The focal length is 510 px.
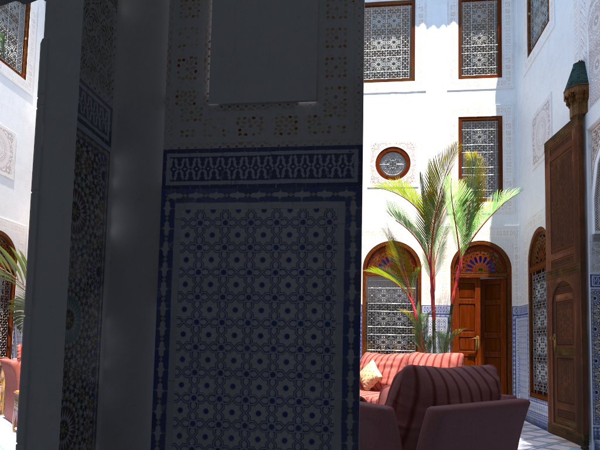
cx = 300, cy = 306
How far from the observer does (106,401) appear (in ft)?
3.97

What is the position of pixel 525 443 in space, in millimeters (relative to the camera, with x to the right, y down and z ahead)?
(1758, 1071, 4006)

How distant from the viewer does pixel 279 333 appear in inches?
45.6

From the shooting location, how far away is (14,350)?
19.4ft

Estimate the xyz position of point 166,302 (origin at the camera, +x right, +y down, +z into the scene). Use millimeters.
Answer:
(-310, -9, 1195)

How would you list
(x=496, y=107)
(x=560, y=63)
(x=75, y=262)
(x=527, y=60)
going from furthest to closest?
(x=496, y=107), (x=527, y=60), (x=560, y=63), (x=75, y=262)

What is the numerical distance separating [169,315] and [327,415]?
16.9 inches

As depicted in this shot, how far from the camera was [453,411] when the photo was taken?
1.67 metres

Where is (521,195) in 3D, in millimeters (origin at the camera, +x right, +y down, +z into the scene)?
(2386, -1194, 5536)

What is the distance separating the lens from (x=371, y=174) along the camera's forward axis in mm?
5842

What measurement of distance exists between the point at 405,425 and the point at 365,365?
3.07m

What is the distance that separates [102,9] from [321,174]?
640 millimetres

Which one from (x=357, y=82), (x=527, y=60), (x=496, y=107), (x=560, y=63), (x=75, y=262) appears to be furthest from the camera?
(x=496, y=107)

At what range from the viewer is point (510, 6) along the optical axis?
580cm

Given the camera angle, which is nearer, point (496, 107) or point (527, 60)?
point (527, 60)

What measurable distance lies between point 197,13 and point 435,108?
514 centimetres

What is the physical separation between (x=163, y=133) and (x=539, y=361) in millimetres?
4864

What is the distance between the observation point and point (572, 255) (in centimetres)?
394

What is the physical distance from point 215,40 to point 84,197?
49cm

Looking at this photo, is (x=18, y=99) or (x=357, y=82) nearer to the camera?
(x=357, y=82)

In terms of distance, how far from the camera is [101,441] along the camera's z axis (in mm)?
1203

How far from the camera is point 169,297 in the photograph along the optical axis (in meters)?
1.20
